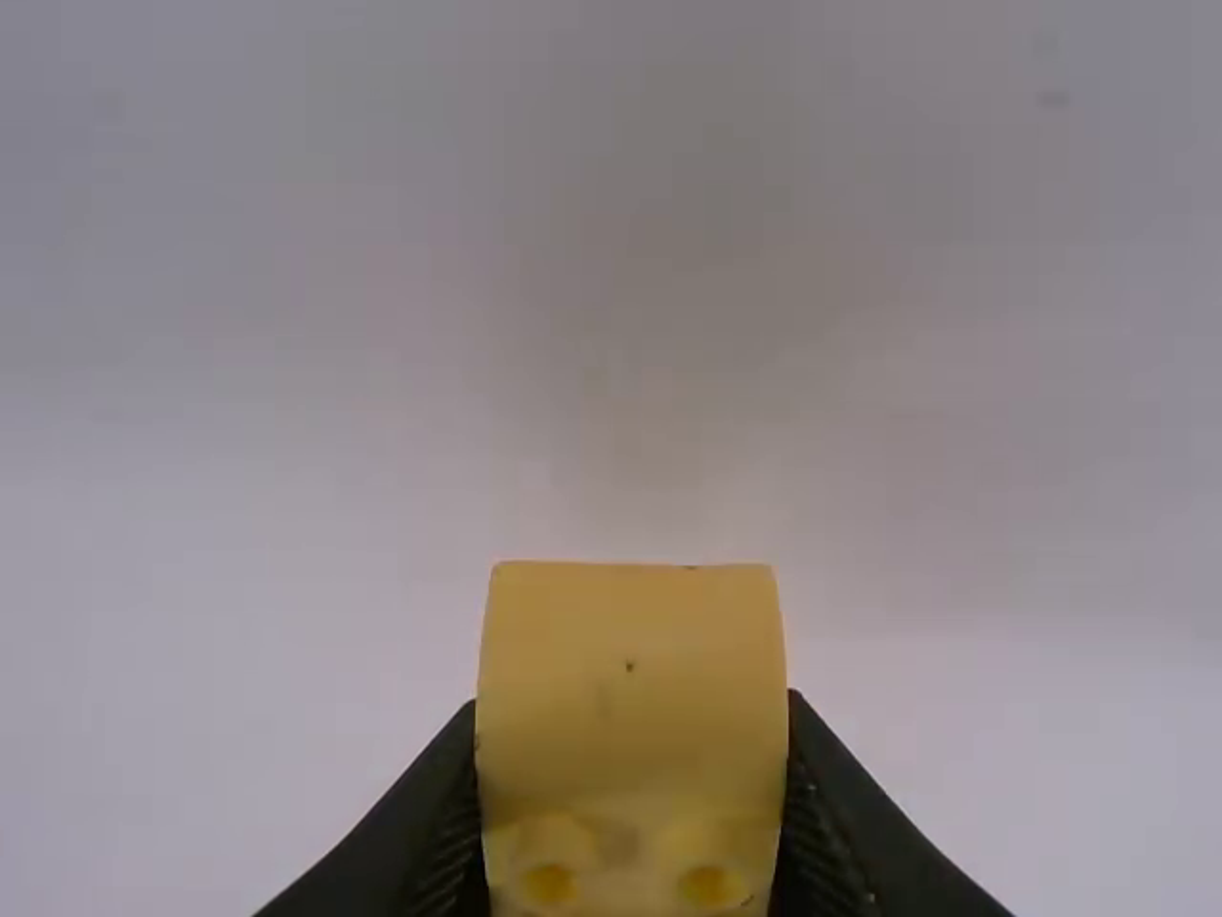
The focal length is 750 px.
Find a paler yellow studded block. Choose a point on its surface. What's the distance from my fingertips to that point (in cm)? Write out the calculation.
Where the fingertips would meet: pixel (631, 736), depth: about 9.5 cm
Paler yellow studded block: pixel (634, 715), depth: about 7.9 cm
Ahead = object depth - fingertip depth = 7.9 - 9.5 = -1.6 cm
Right of the fingertips: about 0.0 cm
Down from the fingertips: about -0.8 cm
Total distance = sqrt(ahead^2 + right^2 + down^2) = sqrt((-1.6)^2 + 0.0^2 + (-0.8)^2) = 1.8 cm
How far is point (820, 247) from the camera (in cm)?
11.6
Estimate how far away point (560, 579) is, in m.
0.091
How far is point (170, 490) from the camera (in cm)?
14.1
